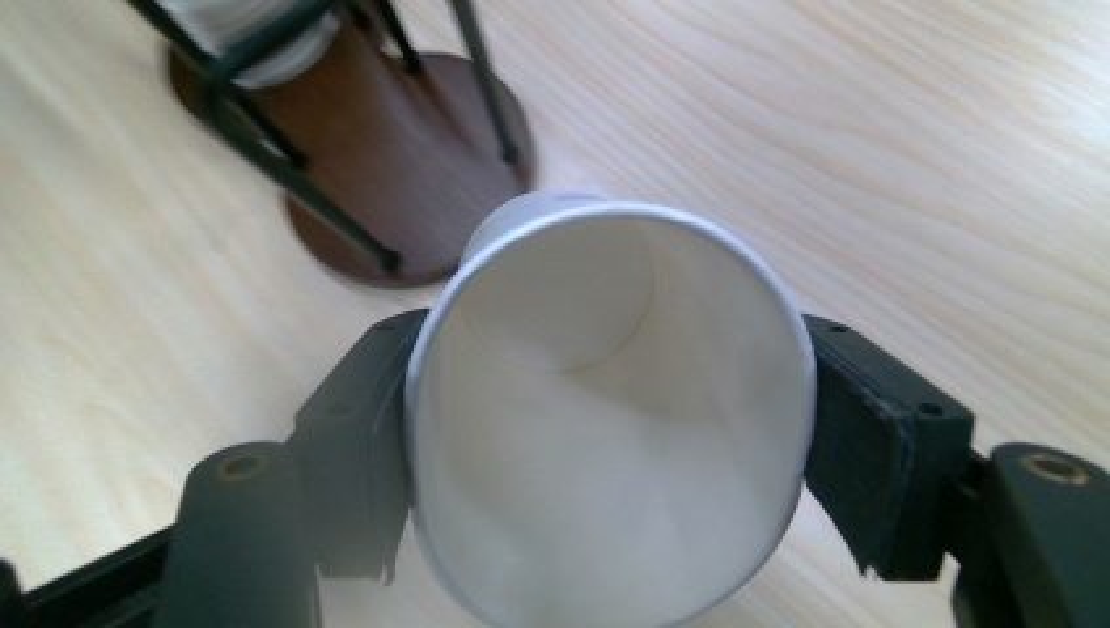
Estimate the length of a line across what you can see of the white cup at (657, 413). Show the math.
Real size ~ 5.8 cm
Edge pixels: (406, 404), (811, 419)
Size in pixels = sqrt((811 - 406)**2 + (419 - 404)**2) = 405 px
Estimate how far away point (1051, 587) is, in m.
0.05
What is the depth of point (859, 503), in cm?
7.4
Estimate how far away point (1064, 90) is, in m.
0.22
